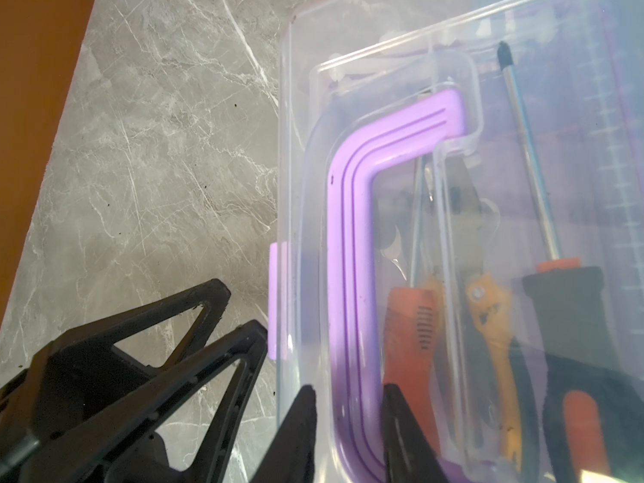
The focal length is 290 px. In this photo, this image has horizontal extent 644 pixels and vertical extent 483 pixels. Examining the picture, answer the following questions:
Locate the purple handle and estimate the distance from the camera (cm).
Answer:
(351, 235), 10.8 cm

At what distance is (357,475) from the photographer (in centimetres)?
9.2

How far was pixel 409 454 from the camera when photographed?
0.212 ft

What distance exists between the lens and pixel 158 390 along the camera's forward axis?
0.111 meters

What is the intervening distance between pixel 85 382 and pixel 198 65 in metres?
0.334

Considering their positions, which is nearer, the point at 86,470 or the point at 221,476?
the point at 86,470

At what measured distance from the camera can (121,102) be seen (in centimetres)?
42.1

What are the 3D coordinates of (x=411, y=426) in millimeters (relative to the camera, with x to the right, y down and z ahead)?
(23, 44, 73)

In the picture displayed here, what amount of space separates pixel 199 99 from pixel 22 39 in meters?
0.341

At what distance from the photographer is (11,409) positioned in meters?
0.129

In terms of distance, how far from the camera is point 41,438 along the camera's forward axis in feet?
0.372

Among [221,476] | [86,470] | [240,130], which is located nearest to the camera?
[86,470]

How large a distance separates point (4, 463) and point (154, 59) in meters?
0.431

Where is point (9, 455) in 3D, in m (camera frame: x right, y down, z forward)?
(-0.104, 0.067, 0.109)

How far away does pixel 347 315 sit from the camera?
4.10 inches

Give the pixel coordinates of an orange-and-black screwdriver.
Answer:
(570, 307)

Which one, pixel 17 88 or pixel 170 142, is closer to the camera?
pixel 170 142

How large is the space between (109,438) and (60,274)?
0.431 meters

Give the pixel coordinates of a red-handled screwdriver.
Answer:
(408, 342)

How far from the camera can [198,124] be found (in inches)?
13.55
